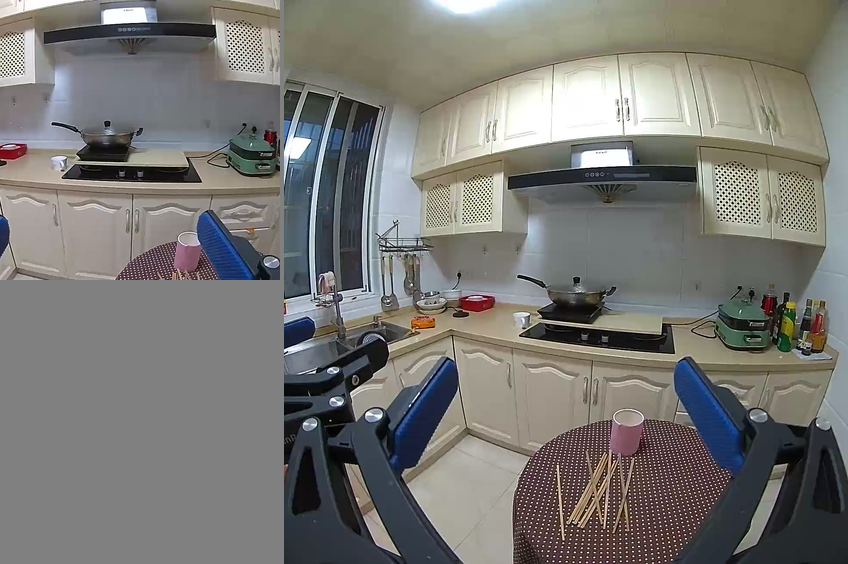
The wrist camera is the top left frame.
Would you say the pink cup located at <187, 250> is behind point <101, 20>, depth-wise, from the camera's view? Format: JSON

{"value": false}

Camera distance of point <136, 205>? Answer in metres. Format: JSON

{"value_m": 1.139}

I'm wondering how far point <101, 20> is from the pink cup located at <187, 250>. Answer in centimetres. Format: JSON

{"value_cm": 114.9}

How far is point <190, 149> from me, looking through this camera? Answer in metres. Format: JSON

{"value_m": 1.639}

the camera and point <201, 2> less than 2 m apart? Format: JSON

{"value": true}

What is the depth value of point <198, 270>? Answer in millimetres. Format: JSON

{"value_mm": 647}

